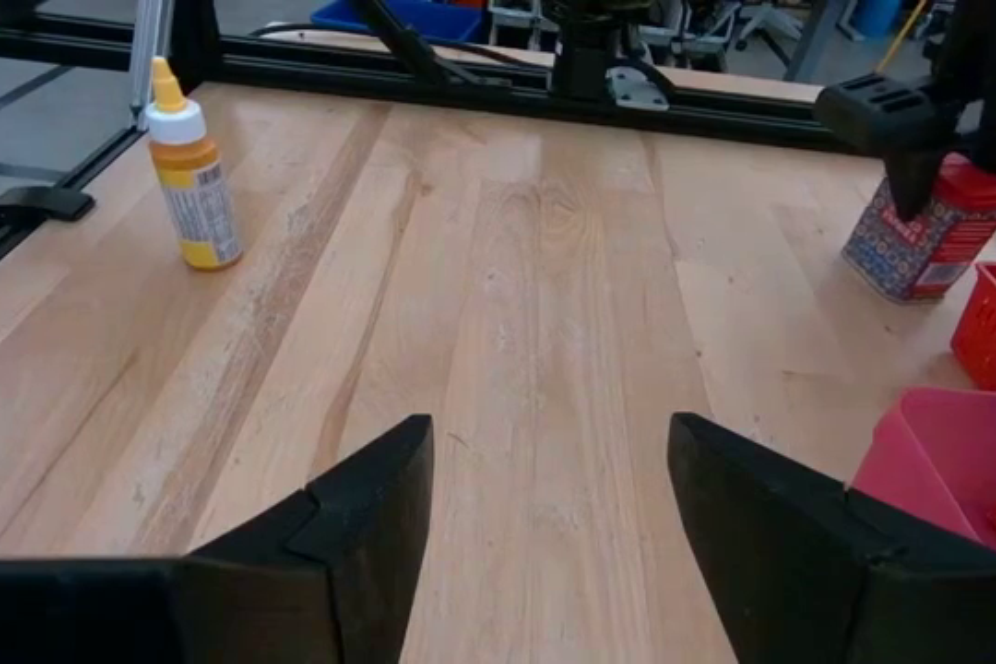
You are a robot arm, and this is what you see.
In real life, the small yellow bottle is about 116 millimetres long.
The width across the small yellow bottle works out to 34 millimetres.
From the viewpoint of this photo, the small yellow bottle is 314 millimetres away.
